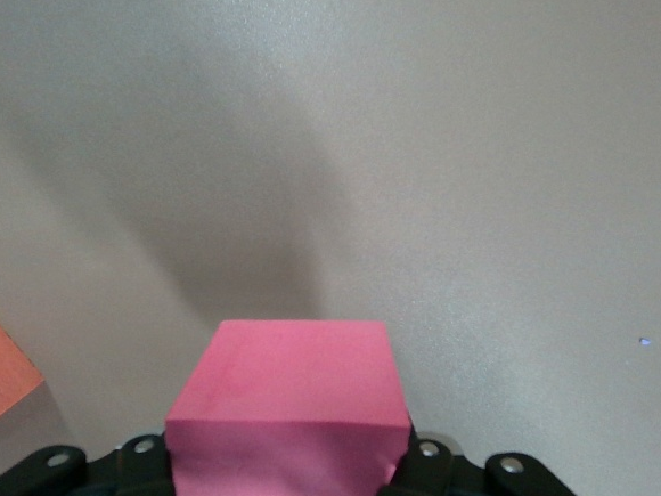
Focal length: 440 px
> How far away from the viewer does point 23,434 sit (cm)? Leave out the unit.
25.2
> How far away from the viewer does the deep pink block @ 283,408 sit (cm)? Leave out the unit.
11.5
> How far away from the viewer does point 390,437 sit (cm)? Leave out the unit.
11.0
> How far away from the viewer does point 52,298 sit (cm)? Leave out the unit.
23.6
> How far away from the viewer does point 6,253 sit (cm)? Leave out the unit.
23.1
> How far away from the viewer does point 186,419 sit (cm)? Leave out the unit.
11.1
